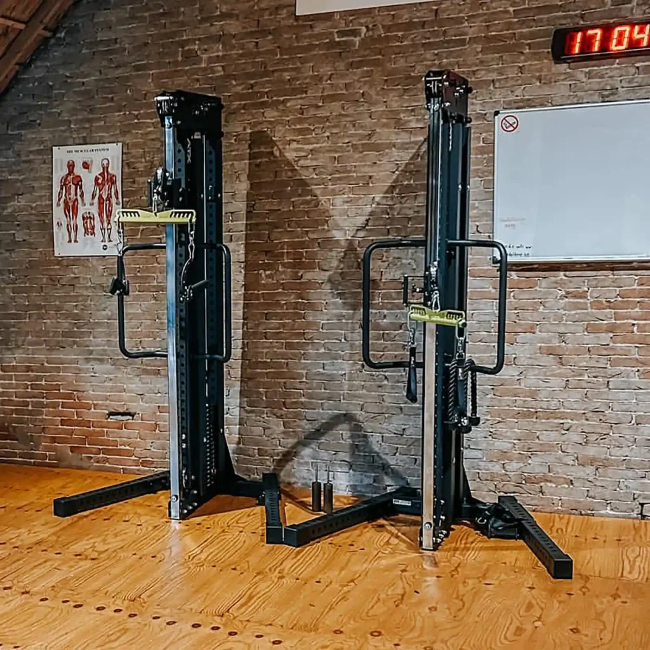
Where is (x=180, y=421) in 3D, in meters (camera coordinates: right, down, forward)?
(-0.82, 0.55, 4.68)

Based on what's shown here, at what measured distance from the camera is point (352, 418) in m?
5.16

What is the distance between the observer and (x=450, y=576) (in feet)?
12.4

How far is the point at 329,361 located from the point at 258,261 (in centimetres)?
79

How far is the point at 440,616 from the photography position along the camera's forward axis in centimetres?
334

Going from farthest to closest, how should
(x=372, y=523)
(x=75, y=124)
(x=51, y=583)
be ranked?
(x=75, y=124)
(x=372, y=523)
(x=51, y=583)

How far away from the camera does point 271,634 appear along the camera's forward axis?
3.18m

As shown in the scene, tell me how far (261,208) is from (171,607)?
2.66 metres

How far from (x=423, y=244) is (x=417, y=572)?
1.61m

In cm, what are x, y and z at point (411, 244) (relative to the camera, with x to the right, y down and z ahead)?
(45, -41, 428)

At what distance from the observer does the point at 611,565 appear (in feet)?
12.9

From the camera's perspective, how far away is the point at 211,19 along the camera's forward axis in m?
5.30

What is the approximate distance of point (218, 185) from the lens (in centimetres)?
500

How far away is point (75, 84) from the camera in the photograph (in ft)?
18.5

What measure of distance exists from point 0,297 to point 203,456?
212 centimetres

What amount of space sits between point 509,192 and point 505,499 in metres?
1.74

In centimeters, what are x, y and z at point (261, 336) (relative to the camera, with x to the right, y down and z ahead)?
(-41, 8, 534)

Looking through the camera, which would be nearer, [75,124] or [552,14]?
[552,14]

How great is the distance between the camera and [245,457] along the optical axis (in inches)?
214

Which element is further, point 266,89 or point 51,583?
point 266,89

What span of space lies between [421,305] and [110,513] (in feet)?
7.26

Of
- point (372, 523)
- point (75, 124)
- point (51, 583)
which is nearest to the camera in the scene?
point (51, 583)

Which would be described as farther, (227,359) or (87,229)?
(87,229)
